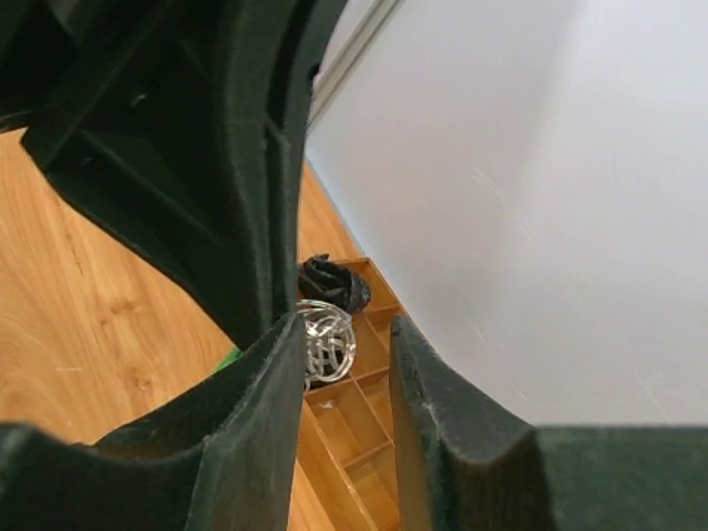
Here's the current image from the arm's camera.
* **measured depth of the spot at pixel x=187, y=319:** 65.9 centimetres
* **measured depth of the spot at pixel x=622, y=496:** 3.1 centimetres
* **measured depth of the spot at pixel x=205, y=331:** 66.4 centimetres
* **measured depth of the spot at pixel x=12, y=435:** 3.4 centimetres
